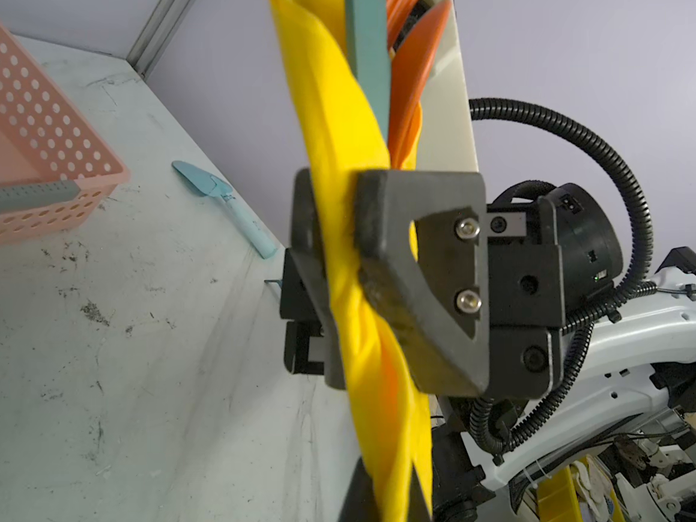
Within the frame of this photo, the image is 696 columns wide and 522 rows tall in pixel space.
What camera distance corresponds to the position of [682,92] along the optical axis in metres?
0.533

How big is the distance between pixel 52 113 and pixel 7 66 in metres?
0.061

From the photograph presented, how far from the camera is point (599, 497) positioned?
79.5 cm

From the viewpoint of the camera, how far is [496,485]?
0.393 meters

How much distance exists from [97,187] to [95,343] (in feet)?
0.434

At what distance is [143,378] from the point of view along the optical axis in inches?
15.78

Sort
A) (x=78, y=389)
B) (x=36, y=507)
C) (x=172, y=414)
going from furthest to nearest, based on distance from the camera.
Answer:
1. (x=172, y=414)
2. (x=78, y=389)
3. (x=36, y=507)

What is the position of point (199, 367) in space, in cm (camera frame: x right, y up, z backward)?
(-15.4, -10.4, -44.9)

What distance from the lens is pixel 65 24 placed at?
0.636 meters

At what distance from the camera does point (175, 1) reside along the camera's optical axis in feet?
2.367

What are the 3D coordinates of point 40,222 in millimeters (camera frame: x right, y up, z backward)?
(-276, 33, -396)

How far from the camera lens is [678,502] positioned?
1.042 metres

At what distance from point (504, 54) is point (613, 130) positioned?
0.199m

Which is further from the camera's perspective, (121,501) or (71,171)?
(71,171)

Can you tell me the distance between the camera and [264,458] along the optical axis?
434 millimetres

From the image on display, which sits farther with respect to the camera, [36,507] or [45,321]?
[45,321]

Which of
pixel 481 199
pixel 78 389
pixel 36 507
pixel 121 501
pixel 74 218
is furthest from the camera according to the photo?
pixel 74 218

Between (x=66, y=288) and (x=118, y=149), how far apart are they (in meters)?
0.239

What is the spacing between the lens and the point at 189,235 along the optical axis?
56.9 centimetres

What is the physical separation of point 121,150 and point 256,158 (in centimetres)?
24.0

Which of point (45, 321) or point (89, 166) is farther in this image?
point (89, 166)

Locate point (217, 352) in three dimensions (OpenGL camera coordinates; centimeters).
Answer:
(-14.5, -9.6, -47.9)

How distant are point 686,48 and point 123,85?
0.846m
